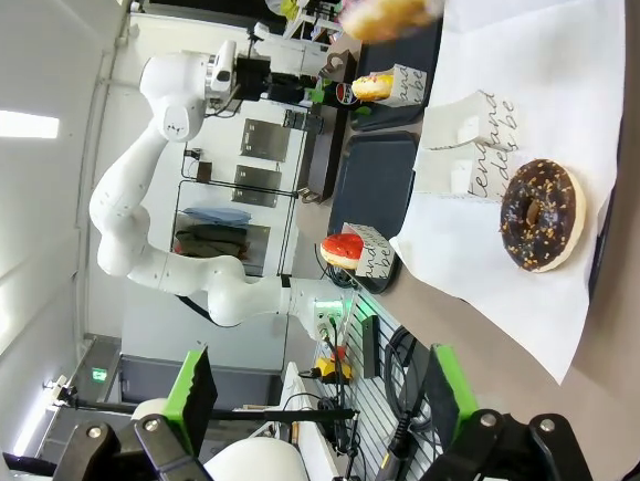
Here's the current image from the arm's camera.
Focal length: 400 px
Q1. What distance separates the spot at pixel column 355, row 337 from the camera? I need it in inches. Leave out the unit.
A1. 41.7

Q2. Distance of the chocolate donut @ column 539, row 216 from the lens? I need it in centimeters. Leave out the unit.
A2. 28.7

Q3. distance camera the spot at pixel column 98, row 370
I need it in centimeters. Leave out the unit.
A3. 365.7

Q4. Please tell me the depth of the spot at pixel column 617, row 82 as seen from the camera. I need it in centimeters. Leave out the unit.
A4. 23.7

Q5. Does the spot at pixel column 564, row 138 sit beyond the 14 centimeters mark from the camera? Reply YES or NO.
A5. YES.

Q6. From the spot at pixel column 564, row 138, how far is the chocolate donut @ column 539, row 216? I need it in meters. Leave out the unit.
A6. 0.085

